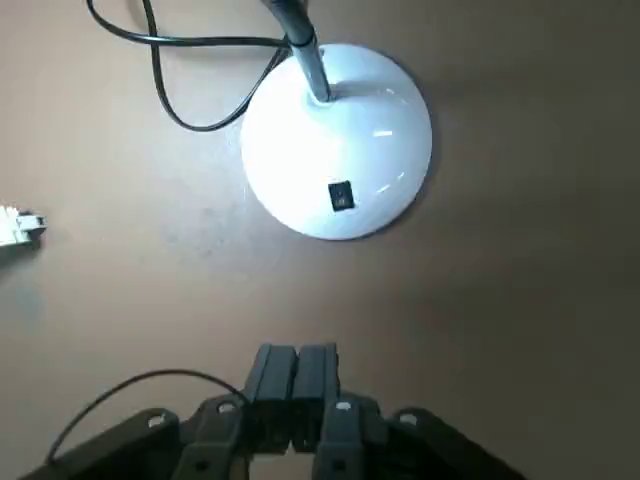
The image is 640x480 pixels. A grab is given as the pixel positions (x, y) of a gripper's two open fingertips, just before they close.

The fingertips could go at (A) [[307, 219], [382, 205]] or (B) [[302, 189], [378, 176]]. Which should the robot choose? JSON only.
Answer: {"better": "B", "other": "slips"}

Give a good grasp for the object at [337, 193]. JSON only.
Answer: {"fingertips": [[306, 194], [374, 178]]}

